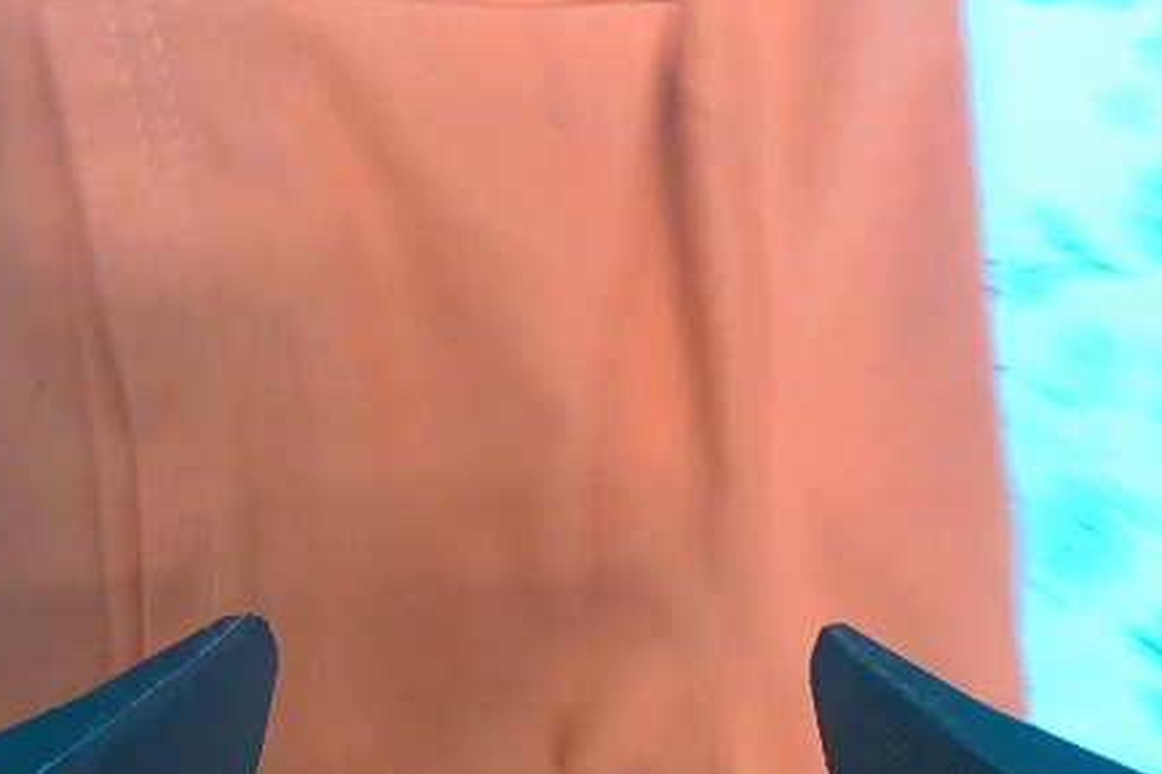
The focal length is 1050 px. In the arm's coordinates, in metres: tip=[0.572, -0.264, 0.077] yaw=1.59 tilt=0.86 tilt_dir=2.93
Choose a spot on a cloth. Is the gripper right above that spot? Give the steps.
Cloth: pixel (408, 261)
Going straight down, the gripper lands at: (461, 596)
Offset right in the image ≈ -0.011 m
Offset up in the image ≈ 0.065 m
Image right, in the arm's axes = (cos(yaw), sin(yaw)) = (cos(1.59), sin(1.59)) = (-0.019, 1.000)
Image up, in the arm's axes = (-sin(yaw), cos(yaw)) = (-1.000, -0.019)
Move = offset right * image right + offset up * image up = -0.011 * (-0.019, 1.000) + 0.065 * (-1.000, -0.019) = (-0.065, -0.012) m
New position = tip + move = (0.572, -0.264) + (-0.065, -0.012) = (0.507, -0.276) m
Length of the move = sqrt((-0.065)^2 + (-0.012)^2) = 0.066 m
Lined up (within 0.02 m)? 0.066 >= 0.02, so no
